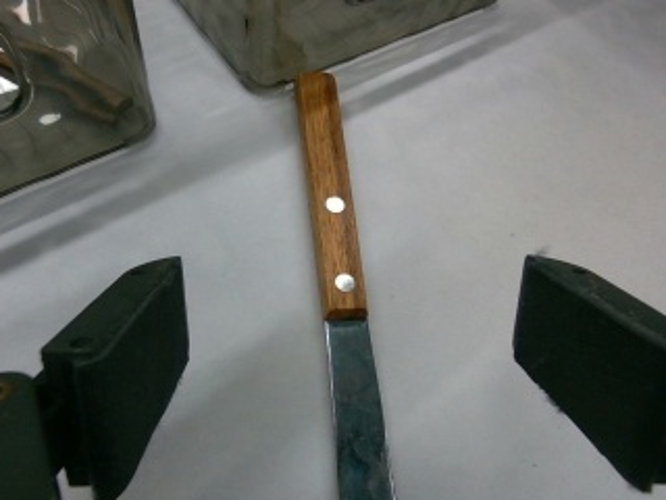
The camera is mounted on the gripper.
I'm wondering whether the wooden handle at 334,215 is less wide than 1 in. True or false?
=> true
Find the depth of the knife at 356,413. In inches, please.
=> 5
